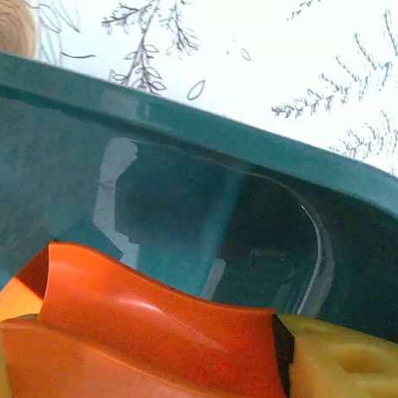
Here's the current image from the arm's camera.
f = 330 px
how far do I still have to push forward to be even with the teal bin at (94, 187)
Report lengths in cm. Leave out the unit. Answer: 5.4
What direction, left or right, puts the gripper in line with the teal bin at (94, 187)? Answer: left
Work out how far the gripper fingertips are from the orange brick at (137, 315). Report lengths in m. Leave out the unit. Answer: 0.026
